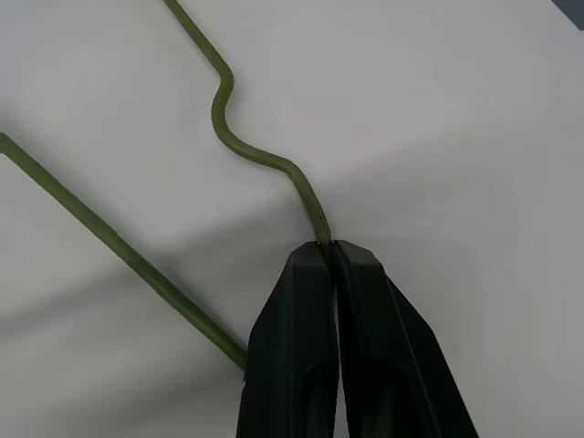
Prompt: Find the distance between the surface at [384, 145] and the camera. No need to be exact. Spell it out.
Response: four inches

Prompt: distance from camera to the surface at [282, 130]? No need to be exact. Spell it out.
Response: four inches

Prompt: i need the depth for the surface at [257, 242]
No need to be exact. Spell it out.
Response: four inches

